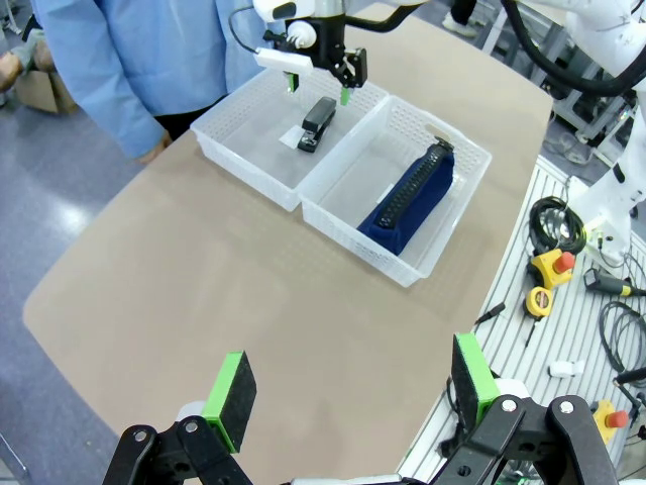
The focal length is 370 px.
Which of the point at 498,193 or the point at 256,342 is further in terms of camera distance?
the point at 498,193

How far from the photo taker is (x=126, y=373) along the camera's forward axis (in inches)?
17.24

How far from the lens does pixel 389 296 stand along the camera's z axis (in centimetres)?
53.4

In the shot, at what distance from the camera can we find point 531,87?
84.6 cm

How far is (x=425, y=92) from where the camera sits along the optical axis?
75.1 centimetres

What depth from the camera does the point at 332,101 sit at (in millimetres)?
641

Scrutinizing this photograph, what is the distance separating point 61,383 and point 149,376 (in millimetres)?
1170

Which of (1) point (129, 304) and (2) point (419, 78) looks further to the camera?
(2) point (419, 78)

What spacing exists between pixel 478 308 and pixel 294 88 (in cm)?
46.8

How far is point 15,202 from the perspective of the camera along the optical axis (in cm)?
147.1

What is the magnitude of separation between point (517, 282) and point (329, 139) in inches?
19.76

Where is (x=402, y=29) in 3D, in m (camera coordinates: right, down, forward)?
(0.212, -0.602, 0.868)

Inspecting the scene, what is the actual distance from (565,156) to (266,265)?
2.292 meters

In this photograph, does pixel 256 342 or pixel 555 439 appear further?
pixel 256 342

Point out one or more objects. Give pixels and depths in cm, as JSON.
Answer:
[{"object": "yellow tape measure", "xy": [537, 301], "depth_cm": 67.0}, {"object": "yellow emergency-stop box", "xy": [554, 265], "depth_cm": 67.7}]

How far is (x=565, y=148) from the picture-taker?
79.25 inches

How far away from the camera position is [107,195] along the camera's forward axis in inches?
61.16

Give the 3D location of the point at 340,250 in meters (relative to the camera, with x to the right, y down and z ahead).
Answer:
(0.024, 0.001, 0.557)
